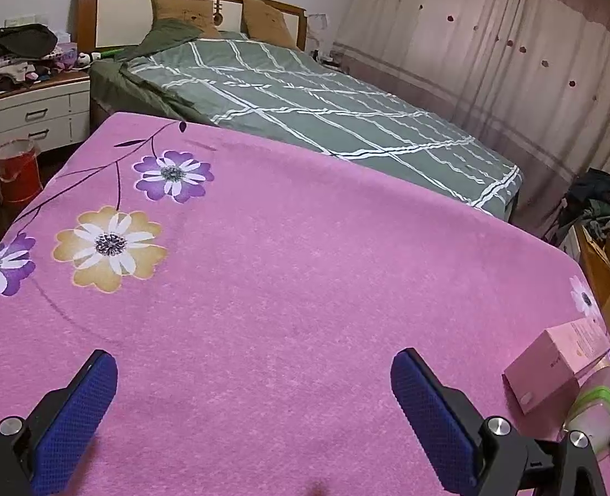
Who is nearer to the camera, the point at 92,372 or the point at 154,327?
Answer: The point at 92,372
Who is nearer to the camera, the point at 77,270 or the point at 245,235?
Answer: The point at 77,270
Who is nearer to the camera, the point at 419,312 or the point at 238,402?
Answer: The point at 238,402
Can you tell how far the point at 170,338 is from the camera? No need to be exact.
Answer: 0.15 m
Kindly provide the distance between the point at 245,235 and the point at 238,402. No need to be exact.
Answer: 0.12 m
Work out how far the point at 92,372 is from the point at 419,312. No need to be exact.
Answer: 0.20 m
